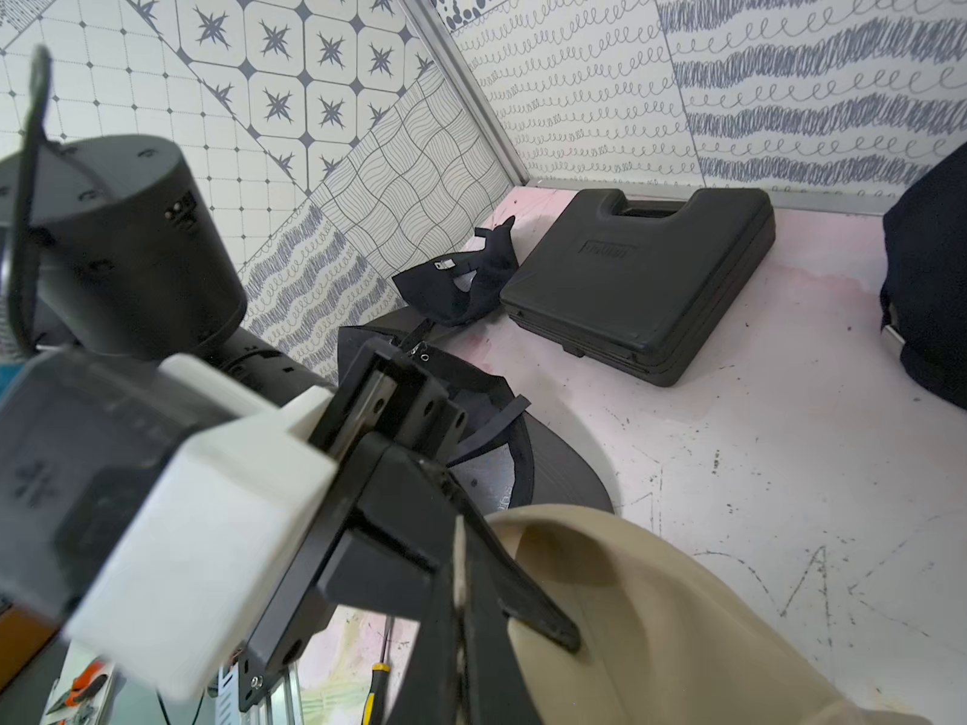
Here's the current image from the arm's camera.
you're the gripper. is the black case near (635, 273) less than 200 millimeters from your fingertips?
no
Estimate the straight-line distance from the gripper tips to the strap near (494, 431). In millimetres, please.
about 317 millimeters
